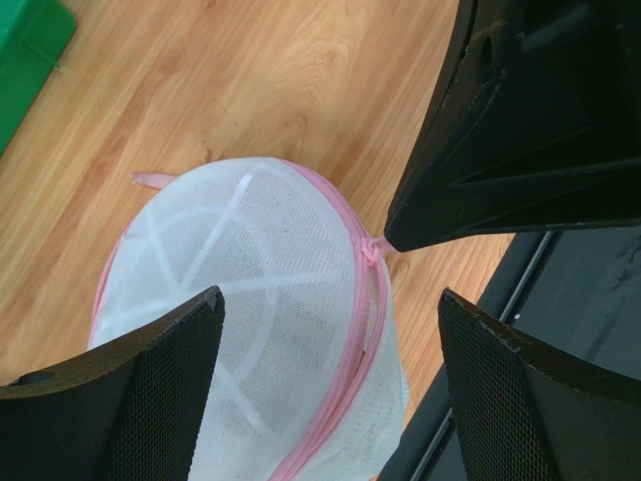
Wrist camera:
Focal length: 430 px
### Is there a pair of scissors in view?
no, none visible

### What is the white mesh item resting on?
a wood-grain surface

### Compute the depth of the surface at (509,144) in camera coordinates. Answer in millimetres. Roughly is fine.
Estimated at 108 millimetres.

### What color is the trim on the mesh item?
The trim is pink.

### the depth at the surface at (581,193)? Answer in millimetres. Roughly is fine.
It's about 120 millimetres away.

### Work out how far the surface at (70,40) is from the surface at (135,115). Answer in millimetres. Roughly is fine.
About 69 millimetres apart.

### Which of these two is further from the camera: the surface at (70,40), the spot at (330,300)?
Looks like the surface at (70,40).

